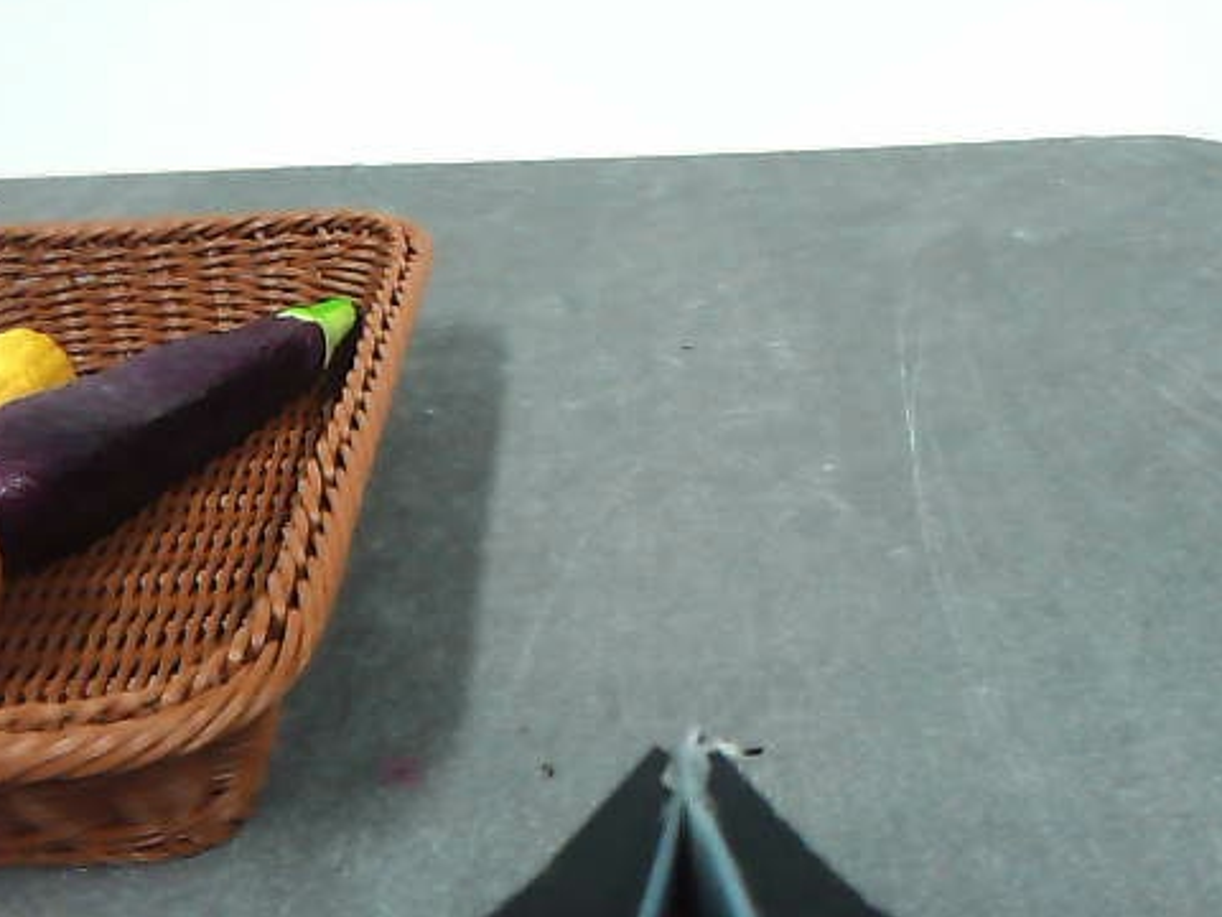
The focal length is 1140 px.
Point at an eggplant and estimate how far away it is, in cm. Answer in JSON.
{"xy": [57, 464], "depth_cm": 31.5}
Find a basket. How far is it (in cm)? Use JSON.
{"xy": [103, 732], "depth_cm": 21.4}
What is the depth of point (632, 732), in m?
0.30
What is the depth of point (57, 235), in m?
0.42
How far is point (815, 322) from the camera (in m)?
0.51
